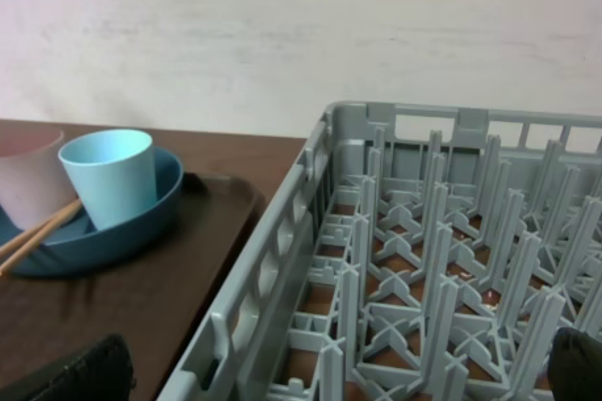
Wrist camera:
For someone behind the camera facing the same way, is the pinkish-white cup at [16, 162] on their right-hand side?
no

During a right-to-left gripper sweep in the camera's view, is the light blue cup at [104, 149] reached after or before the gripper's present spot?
after

